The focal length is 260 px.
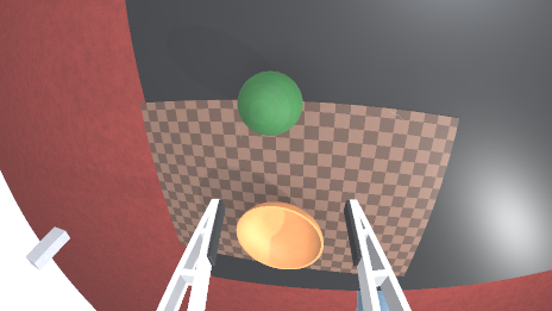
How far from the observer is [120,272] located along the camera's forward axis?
2.053m

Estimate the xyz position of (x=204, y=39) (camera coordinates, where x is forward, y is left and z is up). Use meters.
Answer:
(0.257, 0.080, 0.128)

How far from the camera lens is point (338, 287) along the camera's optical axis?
0.388 meters

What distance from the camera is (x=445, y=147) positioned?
243 mm

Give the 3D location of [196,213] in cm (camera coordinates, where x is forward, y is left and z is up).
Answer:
(38.0, 12.4, -9.0)

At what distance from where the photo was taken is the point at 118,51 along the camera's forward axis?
0.994 meters

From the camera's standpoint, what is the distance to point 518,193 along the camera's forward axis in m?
0.235

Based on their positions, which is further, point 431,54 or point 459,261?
point 459,261

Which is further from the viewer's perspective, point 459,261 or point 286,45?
point 459,261

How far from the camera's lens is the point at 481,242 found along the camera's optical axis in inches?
11.11

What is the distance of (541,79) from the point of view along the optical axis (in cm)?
17.0

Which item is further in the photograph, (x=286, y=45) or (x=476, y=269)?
(x=476, y=269)

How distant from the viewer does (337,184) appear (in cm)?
29.8

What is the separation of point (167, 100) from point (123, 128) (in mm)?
1113

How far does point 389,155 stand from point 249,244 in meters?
0.223

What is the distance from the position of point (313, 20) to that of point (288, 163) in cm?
16.2

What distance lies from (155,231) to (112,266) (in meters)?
1.180
